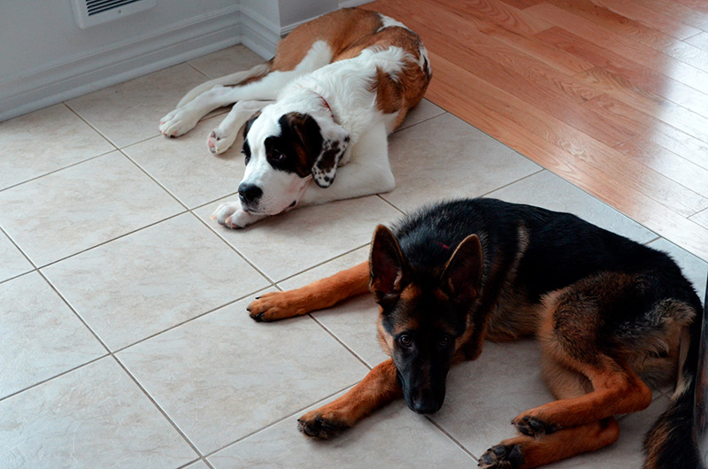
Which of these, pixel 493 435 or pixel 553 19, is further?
pixel 553 19

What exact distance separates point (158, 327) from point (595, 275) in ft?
4.44

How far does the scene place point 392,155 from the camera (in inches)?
134

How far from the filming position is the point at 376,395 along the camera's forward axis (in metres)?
2.23

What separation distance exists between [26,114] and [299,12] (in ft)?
4.67

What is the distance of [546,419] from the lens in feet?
6.79

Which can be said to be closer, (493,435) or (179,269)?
(493,435)

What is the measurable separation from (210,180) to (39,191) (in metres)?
0.68

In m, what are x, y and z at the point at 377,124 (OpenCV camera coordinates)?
(0.10, -0.46, 3.30)

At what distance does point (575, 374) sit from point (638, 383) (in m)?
0.18

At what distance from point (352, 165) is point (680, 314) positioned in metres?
1.46

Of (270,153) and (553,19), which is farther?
(553,19)

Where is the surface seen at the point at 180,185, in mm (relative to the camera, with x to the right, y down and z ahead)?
(-705, -199, 3225)

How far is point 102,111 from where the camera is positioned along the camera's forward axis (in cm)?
372

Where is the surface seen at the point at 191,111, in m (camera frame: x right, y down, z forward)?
(-0.73, -0.55, 3.56)

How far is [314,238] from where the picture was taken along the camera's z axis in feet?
9.69

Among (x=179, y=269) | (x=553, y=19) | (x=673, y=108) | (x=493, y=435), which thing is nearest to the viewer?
(x=493, y=435)

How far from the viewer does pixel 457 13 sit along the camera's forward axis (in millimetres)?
4566

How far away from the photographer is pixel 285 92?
331cm

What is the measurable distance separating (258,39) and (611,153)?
1.91m

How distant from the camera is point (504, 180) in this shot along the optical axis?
3209 mm

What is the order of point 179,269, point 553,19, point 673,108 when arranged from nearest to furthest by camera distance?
point 179,269, point 673,108, point 553,19

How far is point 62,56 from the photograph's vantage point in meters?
3.80
